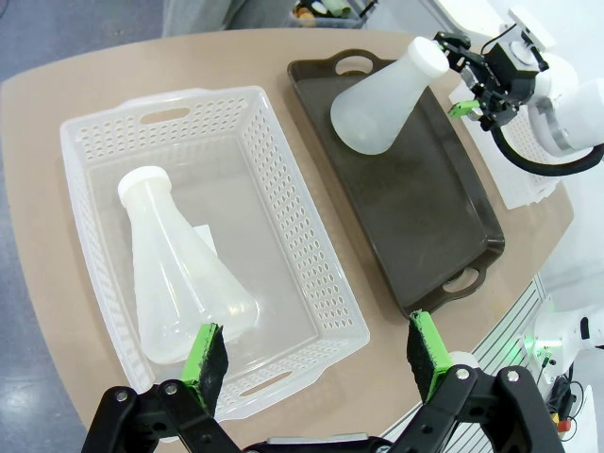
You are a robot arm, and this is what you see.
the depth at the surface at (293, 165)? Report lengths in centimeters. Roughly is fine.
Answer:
about 33 cm
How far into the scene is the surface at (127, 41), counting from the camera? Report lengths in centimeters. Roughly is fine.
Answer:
about 134 cm
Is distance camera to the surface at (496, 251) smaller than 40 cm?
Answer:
nope
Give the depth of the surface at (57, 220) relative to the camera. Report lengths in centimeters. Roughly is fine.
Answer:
about 29 cm
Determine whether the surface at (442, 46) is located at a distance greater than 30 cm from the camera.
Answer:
yep
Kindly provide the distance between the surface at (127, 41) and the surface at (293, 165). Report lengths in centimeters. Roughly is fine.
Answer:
about 157 cm
